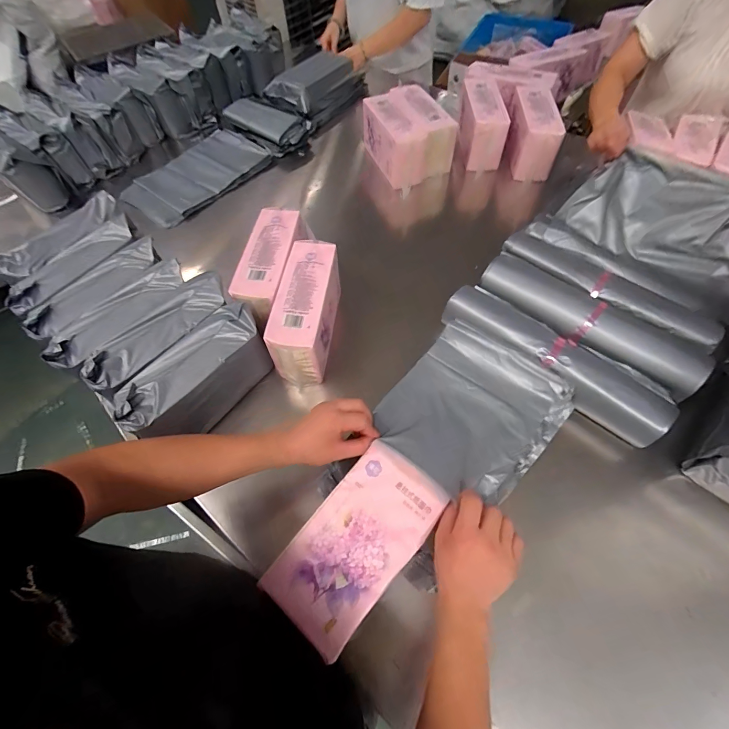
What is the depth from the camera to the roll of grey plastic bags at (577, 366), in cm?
65.9
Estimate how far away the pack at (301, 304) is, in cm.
69.5
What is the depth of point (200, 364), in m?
0.570
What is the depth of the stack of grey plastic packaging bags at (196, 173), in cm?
103.5
